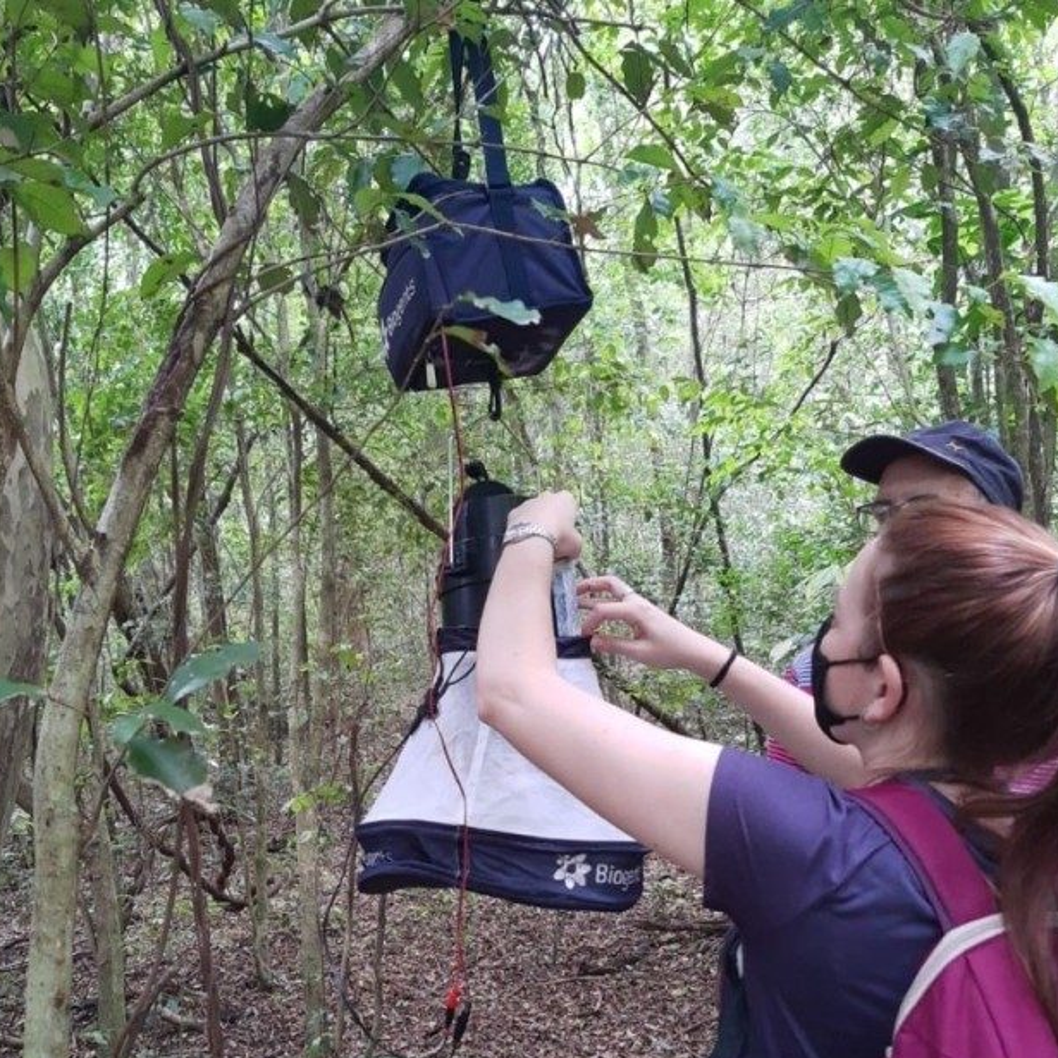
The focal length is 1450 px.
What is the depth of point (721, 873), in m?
1.38
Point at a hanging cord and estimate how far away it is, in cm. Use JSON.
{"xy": [432, 709], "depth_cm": 176.8}
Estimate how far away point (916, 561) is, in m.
1.46
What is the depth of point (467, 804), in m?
1.69
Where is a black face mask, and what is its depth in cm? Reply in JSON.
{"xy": [821, 683], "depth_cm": 159.5}
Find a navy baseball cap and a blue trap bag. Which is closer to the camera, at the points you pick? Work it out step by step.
Navy baseball cap: pixel (947, 453), depth ≈ 221.0 cm
Blue trap bag: pixel (482, 775), depth ≈ 171.5 cm
Compare the depths: 171.5 < 221.0
Closer: blue trap bag
